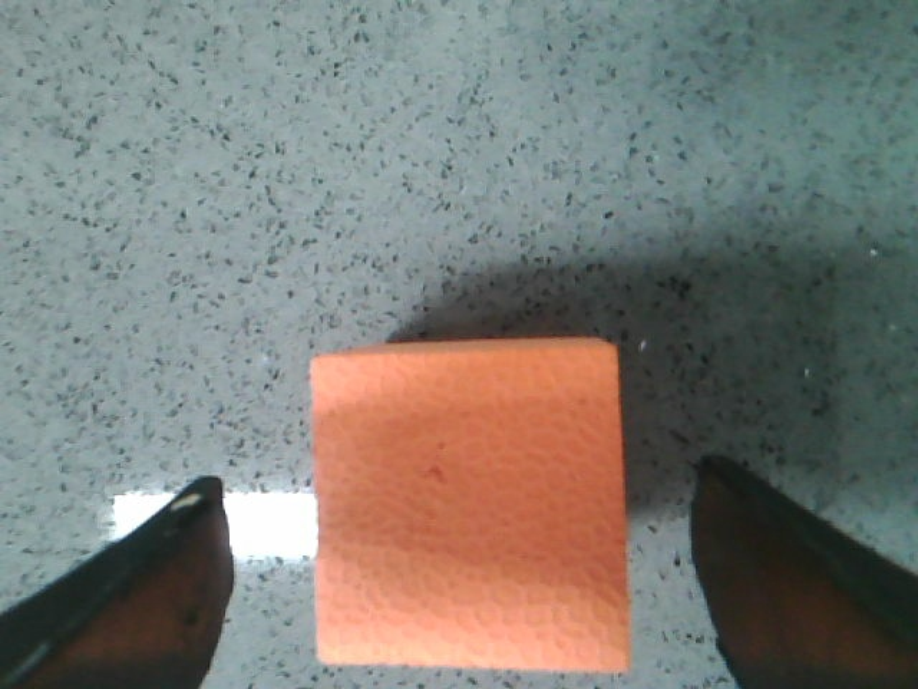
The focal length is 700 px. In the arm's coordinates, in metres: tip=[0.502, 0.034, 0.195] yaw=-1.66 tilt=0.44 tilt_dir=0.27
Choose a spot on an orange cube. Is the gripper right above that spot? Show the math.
Orange cube: at (469, 467)
Going straight down, the gripper lands at: (479, 504)
Gap right in the image ≈ -0.002 m
Gap up in the image ≈ 0.007 m
Image right, in the arm's axes = (cos(yaw), sin(yaw)) = (cos(-1.66), sin(-1.66)) = (-0.089, -0.996)
Image up, in the arm's axes = (-sin(yaw), cos(yaw)) = (0.996, -0.089)
Move = gap right × image right + gap up × image up = -0.002 × (-0.089, -0.996) + 0.007 × (0.996, -0.089) = (0.007, 0.001) m
New position = tip + move = (0.502, 0.034) + (0.007, 0.001) = (0.509, 0.035) m
Distance to move = √(0.007² + 0.001²) = 0.007 m
Lined up (within 0.02 m)? 0.007 < 0.02, so yes
